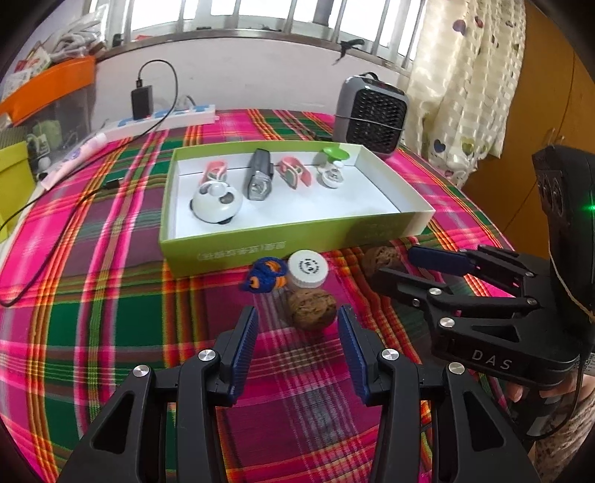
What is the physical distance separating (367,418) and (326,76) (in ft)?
2.337

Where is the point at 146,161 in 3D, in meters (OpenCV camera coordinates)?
(-0.204, -0.124, 0.243)

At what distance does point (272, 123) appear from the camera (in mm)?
399

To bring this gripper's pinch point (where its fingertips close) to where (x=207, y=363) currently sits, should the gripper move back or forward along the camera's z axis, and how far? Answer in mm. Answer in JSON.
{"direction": "back", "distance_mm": 60}

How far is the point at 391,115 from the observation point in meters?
0.283

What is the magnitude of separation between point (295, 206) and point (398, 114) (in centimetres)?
24.1

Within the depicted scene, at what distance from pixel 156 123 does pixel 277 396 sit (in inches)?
17.81

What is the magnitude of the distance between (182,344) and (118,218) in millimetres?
148

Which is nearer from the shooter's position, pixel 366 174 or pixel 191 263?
pixel 191 263

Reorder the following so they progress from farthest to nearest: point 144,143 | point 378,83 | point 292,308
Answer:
point 144,143 → point 378,83 → point 292,308

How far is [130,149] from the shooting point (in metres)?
0.268

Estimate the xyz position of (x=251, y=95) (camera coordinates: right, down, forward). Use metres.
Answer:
(-0.119, -0.411, 0.489)

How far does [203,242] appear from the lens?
0.127 m

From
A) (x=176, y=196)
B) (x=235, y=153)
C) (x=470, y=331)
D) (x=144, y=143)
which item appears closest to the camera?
(x=470, y=331)

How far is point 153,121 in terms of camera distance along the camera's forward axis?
0.308 meters

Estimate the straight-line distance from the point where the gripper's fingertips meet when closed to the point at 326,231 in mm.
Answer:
61

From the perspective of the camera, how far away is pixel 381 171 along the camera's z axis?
0.259 metres

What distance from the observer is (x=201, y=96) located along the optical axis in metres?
0.443

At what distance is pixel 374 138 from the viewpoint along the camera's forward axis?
310 mm

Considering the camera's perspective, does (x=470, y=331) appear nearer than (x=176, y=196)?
Yes

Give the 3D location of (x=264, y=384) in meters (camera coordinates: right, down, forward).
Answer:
(-0.018, 0.072, 0.110)

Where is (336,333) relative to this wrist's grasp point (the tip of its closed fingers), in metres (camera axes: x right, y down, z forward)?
(0.025, 0.016, 0.008)

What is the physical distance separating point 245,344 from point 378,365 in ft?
0.178

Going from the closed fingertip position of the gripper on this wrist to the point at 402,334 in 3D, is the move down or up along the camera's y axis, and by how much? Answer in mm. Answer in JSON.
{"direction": "down", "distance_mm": 23}

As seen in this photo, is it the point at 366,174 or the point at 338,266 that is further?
the point at 366,174

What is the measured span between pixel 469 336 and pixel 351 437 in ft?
0.269

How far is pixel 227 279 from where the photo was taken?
15.1 cm
